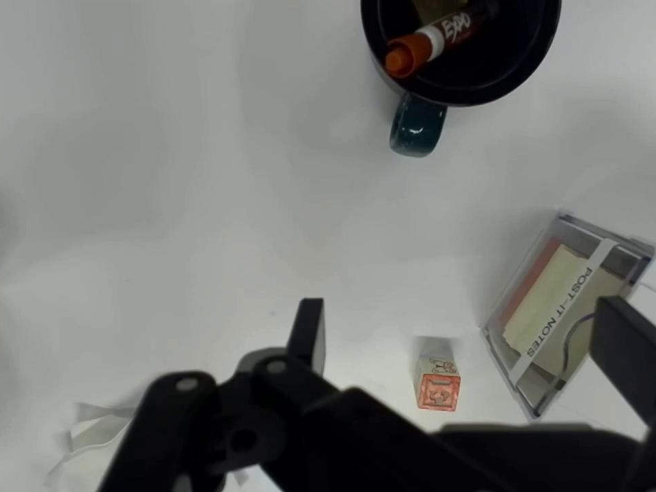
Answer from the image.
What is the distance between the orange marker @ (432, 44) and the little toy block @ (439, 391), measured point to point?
250mm
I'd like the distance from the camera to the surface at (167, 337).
416mm
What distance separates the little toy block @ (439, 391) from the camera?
379mm
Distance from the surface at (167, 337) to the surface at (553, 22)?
352mm
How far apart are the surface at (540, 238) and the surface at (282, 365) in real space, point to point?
314mm
